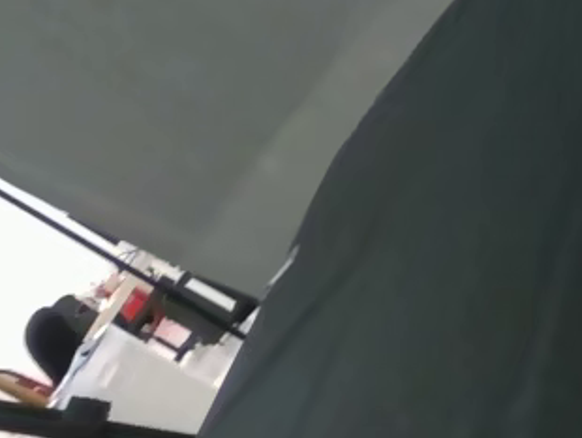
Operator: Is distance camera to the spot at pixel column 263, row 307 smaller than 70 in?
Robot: yep
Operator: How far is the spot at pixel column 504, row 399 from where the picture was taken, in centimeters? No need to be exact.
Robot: ~32 cm
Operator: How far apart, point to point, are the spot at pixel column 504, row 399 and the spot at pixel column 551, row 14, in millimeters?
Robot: ~289 mm
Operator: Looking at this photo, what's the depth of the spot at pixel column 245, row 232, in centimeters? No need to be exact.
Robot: ~159 cm
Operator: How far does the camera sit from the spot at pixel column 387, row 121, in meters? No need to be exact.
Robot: ~0.86 m
